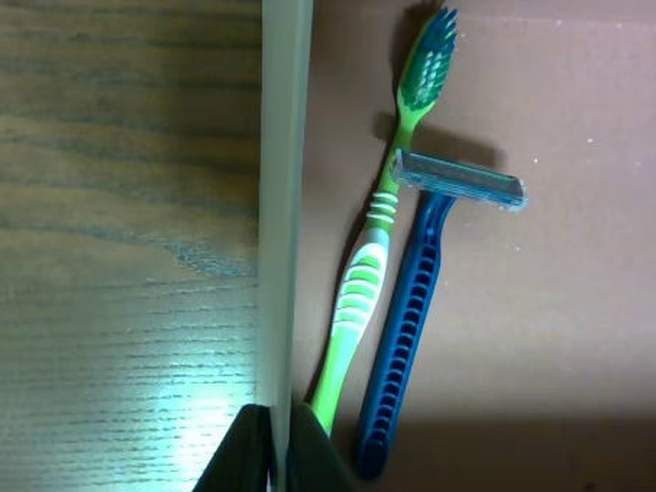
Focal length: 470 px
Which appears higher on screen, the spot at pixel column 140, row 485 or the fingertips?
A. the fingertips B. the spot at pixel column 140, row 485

A

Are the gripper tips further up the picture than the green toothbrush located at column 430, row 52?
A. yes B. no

B

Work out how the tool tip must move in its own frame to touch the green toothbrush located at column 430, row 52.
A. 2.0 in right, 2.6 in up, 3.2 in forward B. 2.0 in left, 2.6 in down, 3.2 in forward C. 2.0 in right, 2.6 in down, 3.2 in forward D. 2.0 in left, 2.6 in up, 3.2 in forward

A

